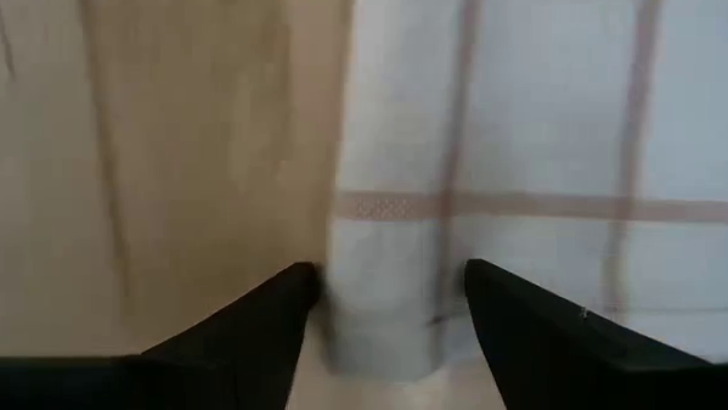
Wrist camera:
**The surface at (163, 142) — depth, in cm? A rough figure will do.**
about 9 centimetres

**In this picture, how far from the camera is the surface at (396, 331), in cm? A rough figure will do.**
about 11 centimetres

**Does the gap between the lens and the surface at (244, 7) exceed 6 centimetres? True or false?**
true

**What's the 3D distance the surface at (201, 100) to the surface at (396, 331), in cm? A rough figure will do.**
about 8 centimetres

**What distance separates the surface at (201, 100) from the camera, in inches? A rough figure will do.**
about 4 inches

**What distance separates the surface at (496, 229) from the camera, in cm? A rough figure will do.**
about 11 centimetres

